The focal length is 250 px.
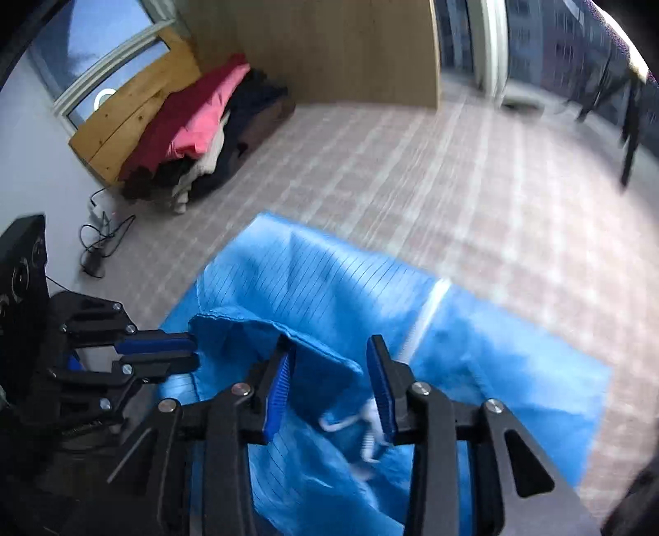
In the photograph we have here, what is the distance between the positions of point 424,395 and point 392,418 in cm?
1.3

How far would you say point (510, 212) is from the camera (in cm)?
22.2

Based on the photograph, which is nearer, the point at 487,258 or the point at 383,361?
the point at 383,361

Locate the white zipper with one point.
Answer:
(373,430)

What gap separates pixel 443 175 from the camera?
268mm

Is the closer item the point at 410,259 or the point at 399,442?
the point at 399,442

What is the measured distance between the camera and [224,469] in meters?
0.04

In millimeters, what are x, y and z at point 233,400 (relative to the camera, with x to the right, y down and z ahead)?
(-31, 40, 70)

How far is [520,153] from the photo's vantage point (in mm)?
248

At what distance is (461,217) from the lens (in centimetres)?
23.8

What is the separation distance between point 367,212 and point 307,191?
93 millimetres

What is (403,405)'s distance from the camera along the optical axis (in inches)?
2.85

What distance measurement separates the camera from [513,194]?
229 mm

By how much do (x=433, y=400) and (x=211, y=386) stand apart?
0.490 ft

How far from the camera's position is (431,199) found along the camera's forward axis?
258mm

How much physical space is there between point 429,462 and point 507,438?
3.1 centimetres

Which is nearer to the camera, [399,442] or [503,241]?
[399,442]

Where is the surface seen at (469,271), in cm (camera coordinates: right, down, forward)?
(13.1, -0.3, 21.2)
